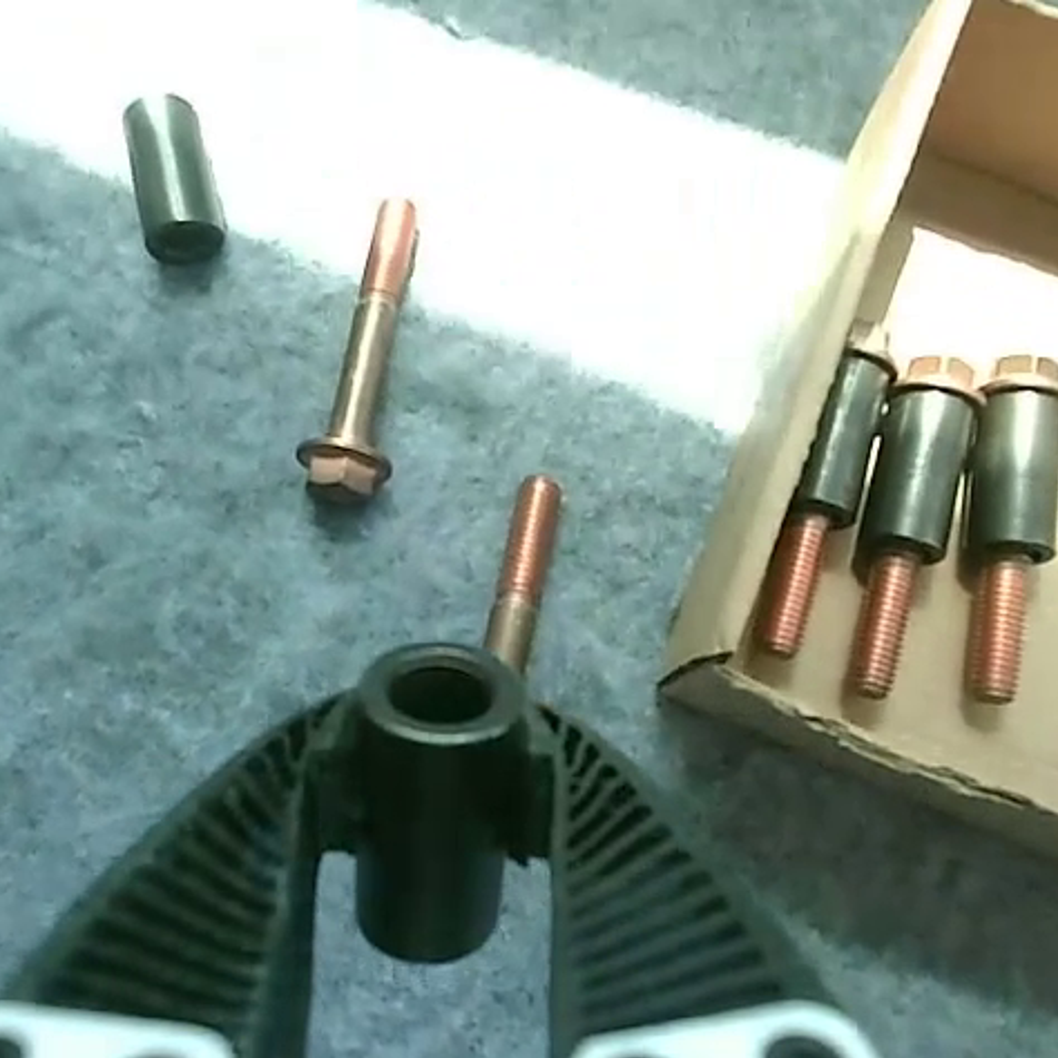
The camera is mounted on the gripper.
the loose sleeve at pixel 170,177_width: 1.7 centimetres
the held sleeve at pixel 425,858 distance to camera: 11.8 centimetres
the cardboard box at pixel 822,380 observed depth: 18.0 centimetres
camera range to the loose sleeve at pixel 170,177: 22.4 centimetres
